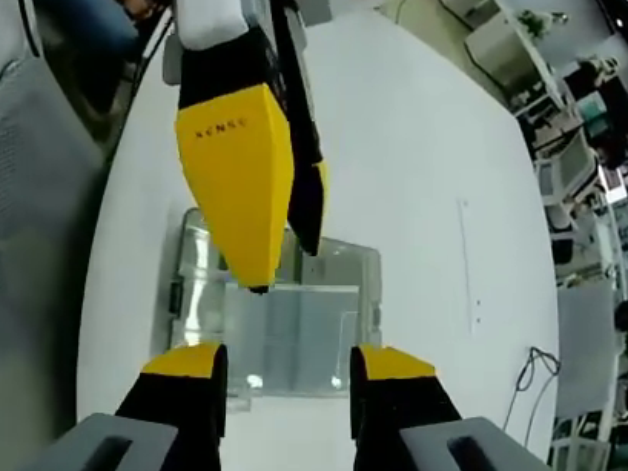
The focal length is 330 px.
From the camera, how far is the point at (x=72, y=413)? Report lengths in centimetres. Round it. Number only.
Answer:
21
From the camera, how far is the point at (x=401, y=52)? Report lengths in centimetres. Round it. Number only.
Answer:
65
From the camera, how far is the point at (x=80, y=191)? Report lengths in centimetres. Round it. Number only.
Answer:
24
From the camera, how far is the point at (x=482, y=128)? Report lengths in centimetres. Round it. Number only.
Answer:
78
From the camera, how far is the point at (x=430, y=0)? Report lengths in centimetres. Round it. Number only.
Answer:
332
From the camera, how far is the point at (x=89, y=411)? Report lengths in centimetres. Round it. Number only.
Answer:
21
